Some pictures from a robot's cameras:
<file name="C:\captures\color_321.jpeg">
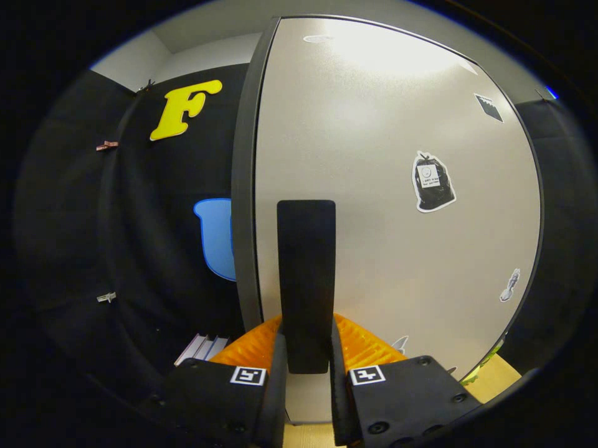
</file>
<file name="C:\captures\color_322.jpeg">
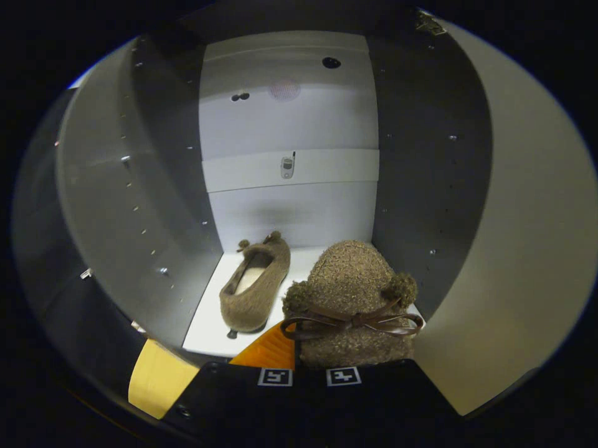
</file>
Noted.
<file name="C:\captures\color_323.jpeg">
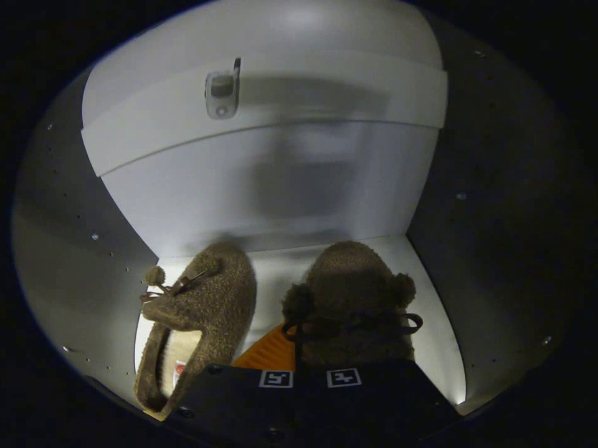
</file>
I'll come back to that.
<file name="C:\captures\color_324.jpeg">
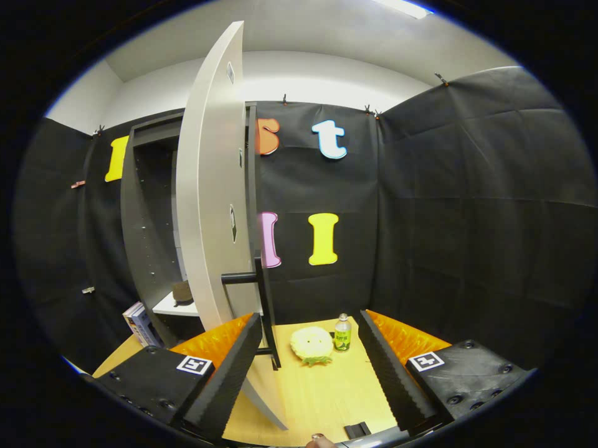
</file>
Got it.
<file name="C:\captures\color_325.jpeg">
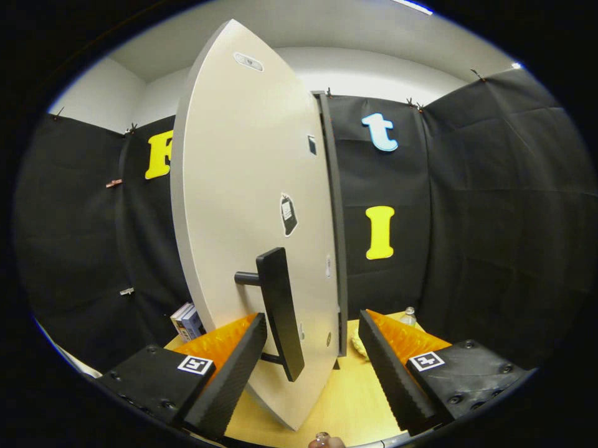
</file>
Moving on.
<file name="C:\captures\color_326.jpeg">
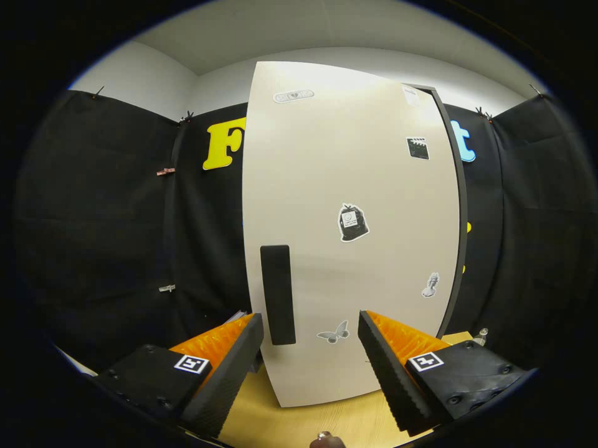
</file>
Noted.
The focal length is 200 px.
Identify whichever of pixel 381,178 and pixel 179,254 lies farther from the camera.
Pixel 179,254.
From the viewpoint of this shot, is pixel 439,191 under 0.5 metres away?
Yes.
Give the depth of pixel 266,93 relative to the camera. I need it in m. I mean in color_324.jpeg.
0.96 metres.
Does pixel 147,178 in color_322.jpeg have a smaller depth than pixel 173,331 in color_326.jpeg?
Yes.
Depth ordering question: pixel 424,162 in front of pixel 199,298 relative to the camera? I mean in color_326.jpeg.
Yes.
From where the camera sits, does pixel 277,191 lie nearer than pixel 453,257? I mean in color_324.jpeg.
No.
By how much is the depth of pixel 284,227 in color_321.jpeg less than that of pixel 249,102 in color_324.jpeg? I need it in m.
0.33 metres.
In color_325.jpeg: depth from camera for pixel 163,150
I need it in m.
0.86 metres.
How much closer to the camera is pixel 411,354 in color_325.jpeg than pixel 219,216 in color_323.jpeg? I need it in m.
0.13 metres.
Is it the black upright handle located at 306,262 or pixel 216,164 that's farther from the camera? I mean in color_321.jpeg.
Pixel 216,164.
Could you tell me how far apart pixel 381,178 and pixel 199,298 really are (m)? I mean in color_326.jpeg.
1.06 metres.
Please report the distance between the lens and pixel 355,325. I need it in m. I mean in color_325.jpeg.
0.84 metres.
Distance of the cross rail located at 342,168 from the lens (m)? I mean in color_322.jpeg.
0.37 metres.
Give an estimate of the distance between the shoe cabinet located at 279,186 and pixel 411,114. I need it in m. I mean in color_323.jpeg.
0.13 metres.
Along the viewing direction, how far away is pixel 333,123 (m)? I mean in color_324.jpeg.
1.04 metres.
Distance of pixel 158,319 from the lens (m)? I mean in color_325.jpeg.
0.87 metres.
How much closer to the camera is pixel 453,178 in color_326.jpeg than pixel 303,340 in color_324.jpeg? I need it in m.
0.40 metres.
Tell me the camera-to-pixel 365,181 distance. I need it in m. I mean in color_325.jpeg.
0.99 metres.
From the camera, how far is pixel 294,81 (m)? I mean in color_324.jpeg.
0.98 metres.
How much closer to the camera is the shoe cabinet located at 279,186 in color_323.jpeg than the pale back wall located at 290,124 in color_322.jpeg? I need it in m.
0.15 metres.
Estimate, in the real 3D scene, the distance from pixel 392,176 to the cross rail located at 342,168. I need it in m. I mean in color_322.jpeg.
0.10 metres.
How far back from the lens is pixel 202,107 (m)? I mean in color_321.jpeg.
0.57 metres.
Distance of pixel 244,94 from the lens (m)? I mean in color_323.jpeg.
0.11 metres.
